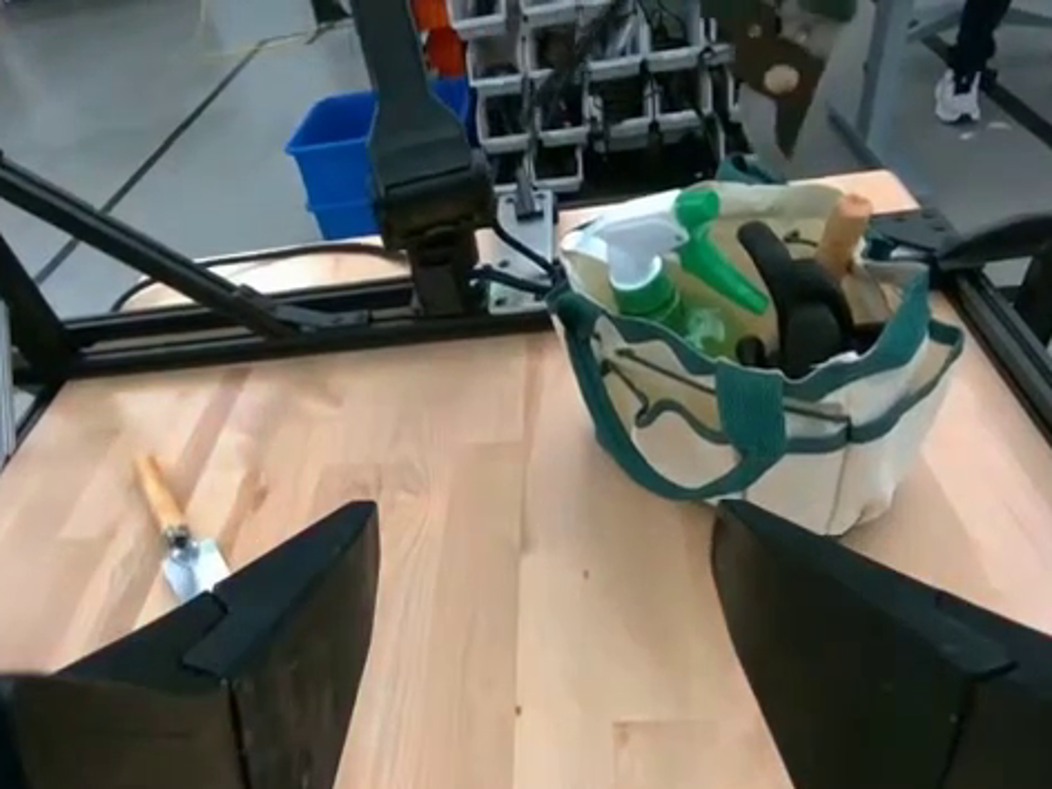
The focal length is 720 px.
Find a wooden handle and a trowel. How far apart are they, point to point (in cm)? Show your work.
Wooden handle: at (848, 223), depth ≈ 32.1 cm
Trowel: at (192, 567), depth ≈ 45.3 cm
Gap in the image plane ≈ 39.0 cm
Depth gap = 45.3 - 32.1 = 13.2 cm
Total distance = √(gap in the image plane² + depth gap²) = √(39.0² + 13.2²) = 41.2 cm
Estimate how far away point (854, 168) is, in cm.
234.7
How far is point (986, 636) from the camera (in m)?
0.064
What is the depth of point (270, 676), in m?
0.066
